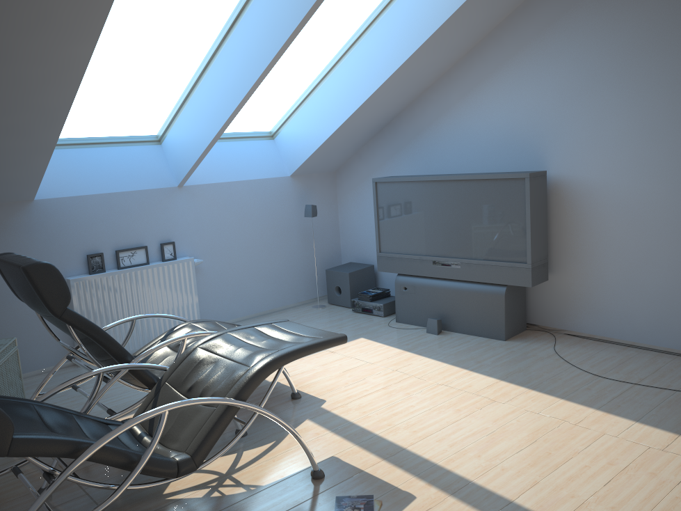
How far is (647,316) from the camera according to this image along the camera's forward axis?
4.90 m

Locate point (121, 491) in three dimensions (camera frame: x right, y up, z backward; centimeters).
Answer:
(-92, -99, -258)

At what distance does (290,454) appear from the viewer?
11.8 feet

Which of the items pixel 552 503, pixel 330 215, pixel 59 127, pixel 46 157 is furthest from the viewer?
pixel 330 215

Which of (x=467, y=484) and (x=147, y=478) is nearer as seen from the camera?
(x=467, y=484)

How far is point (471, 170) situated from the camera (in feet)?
19.5

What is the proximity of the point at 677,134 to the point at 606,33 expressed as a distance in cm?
96

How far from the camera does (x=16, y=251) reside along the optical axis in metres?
5.16

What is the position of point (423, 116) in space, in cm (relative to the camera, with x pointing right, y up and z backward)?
(85, 141, -627)

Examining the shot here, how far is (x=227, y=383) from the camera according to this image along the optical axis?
3.09 meters

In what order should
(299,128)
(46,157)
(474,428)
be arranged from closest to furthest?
(474,428)
(46,157)
(299,128)

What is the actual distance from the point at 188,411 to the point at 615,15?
13.8ft

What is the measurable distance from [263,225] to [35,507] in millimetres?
4629

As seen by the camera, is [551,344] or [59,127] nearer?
[59,127]

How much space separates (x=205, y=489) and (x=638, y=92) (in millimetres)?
4114

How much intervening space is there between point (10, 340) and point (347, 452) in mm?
2755

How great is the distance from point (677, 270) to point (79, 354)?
425 centimetres

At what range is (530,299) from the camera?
5.67 meters

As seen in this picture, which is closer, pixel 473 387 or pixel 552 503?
pixel 552 503

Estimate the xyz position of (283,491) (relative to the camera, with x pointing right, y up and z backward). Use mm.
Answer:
(-295, -1222, -3193)

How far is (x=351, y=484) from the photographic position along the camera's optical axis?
3.22m

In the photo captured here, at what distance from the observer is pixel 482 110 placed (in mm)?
5737

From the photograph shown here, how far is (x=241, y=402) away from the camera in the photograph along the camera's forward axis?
2949mm
